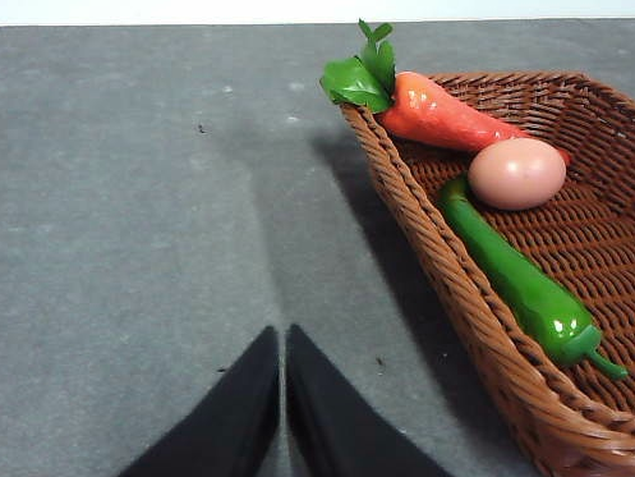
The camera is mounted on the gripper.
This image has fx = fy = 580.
Could you estimate how far the egg at (x=518, y=172) is from the camera (meters)? Roughly is fine.
Answer:
0.34 meters
Wider than 0.11 meters? I mean the egg at (x=518, y=172). (yes/no)
Answer:
No
Camera distance of the green pepper at (x=518, y=276) (meters)? Roughly is fine.
Answer:
0.26 meters
The carrot at (x=447, y=118) or the basket at (x=466, y=316), farther from camera?
Answer:
The carrot
